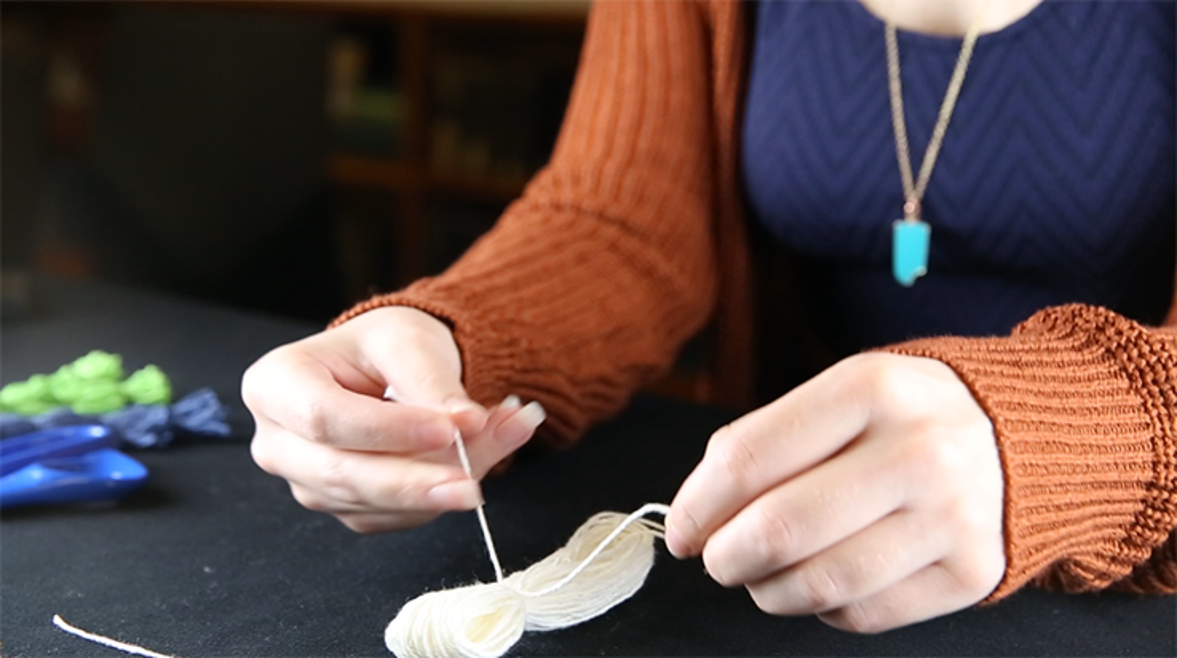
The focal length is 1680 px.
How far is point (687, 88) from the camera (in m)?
0.927
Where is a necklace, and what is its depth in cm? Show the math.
Location: (912, 190)
Opposite edges: (903, 283), (979, 21)
Size in the image = √((979 − 903)² + (283 − 21)²) = 273 px
Real size ≈ 14.0 cm
Depth = focal length × real size / size in the image = 1680 × 14.0 / 273 = 86.2 cm
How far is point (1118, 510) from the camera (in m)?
0.632
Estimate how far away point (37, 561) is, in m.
0.680
